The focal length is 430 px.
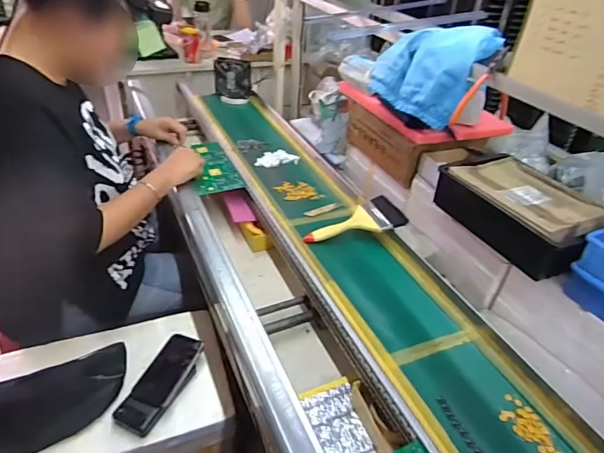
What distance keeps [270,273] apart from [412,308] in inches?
12.98

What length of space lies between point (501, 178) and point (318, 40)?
1.257 metres

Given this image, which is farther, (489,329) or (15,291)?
(15,291)

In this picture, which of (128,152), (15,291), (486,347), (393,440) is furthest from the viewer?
(128,152)

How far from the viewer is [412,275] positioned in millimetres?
824

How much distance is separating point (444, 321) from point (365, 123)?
22.42 inches

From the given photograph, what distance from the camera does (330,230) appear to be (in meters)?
0.866

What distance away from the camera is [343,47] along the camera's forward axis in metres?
1.695

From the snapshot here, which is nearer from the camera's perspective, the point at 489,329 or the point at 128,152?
the point at 489,329

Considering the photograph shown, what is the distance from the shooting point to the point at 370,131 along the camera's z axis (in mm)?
1099

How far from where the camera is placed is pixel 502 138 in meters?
1.069

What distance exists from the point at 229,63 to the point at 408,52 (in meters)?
0.721

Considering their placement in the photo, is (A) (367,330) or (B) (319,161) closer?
(A) (367,330)

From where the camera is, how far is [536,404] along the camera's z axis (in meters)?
0.610

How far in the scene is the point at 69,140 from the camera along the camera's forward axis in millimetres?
851

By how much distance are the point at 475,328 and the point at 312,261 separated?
312 millimetres

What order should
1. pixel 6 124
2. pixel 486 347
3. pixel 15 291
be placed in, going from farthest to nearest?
1. pixel 15 291
2. pixel 6 124
3. pixel 486 347

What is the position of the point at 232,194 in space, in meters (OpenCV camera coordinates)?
(-0.178, -0.082, 1.125)

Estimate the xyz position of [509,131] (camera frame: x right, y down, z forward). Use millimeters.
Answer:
(459, -211, 947)

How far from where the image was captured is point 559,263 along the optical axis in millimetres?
686

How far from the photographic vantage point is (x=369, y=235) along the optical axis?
34.97 inches

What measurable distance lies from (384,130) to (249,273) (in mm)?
464

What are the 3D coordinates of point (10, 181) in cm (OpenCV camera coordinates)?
(-53.5, -8.3, 81.7)
